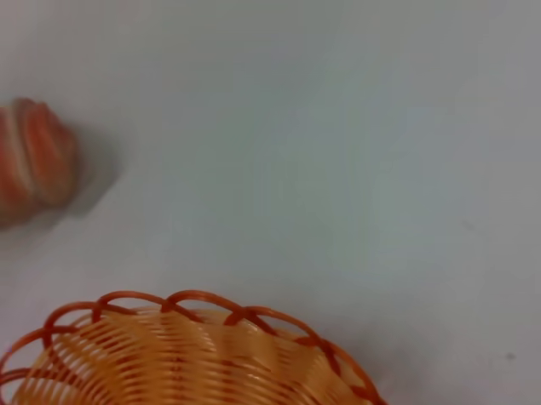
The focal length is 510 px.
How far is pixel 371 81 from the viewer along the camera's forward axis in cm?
27.8

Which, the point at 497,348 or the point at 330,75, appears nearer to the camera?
the point at 497,348

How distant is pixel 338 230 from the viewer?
252 millimetres

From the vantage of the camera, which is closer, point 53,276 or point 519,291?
point 519,291

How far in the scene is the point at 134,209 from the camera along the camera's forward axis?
280mm

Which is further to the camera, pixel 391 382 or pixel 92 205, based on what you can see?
pixel 92 205

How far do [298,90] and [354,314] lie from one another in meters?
0.12

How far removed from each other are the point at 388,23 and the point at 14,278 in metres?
0.25

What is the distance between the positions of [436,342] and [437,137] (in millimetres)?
100

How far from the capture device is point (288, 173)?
26.9 cm

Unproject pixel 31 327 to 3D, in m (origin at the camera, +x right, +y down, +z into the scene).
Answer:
(-0.122, 0.064, 0.268)

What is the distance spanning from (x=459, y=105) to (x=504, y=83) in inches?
0.98

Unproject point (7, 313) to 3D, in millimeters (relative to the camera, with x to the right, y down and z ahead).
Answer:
(-137, 58, 274)

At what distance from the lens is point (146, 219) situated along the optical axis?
0.906ft

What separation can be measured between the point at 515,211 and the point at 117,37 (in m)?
0.25

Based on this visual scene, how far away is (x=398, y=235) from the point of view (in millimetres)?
245

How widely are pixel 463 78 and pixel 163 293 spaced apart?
0.19m

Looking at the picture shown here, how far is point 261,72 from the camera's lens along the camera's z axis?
29.4 cm

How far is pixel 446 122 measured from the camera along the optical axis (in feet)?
0.86

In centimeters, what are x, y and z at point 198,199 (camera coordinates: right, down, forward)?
(-3.8, -0.2, 27.4)

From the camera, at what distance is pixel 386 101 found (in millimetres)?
272
